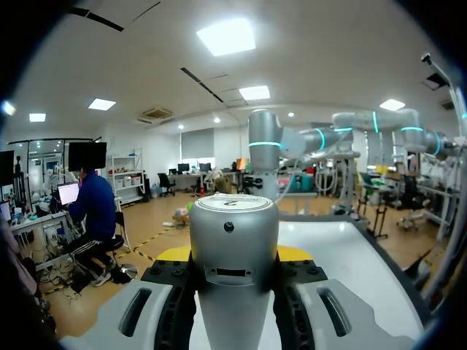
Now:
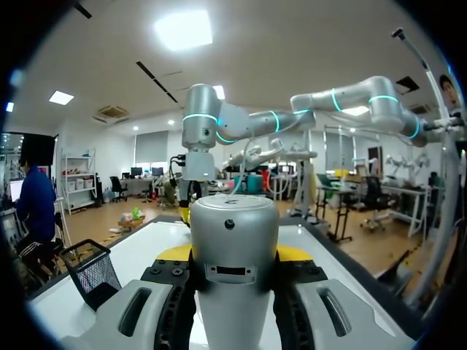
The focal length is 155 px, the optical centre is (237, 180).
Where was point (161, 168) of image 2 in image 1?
[209, 164]
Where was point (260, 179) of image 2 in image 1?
[312, 178]
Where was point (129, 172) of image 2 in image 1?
[176, 168]
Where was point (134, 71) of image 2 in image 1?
[178, 76]
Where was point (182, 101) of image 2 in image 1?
[228, 101]
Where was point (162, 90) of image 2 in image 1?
[208, 92]
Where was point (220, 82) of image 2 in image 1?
[264, 81]
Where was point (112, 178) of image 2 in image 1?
[159, 174]
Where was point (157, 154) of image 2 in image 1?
[204, 150]
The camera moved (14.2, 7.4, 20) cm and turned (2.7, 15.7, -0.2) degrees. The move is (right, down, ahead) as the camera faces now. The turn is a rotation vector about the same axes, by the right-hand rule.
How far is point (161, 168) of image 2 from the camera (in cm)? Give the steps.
Same point in image 1: (209, 164)
Lens distortion: too large to triangulate
Depth by eye: about 486.2 cm
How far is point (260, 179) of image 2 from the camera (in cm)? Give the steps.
Same point in image 1: (312, 178)
Lens distortion: too large to triangulate
Depth by eye: about 162.2 cm
